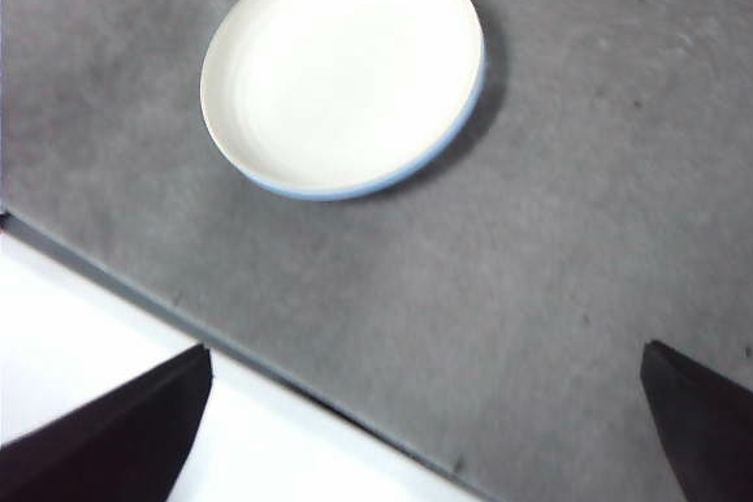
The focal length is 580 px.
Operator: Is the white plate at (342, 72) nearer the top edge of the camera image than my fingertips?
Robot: yes
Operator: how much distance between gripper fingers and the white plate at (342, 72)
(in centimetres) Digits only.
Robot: 34.7
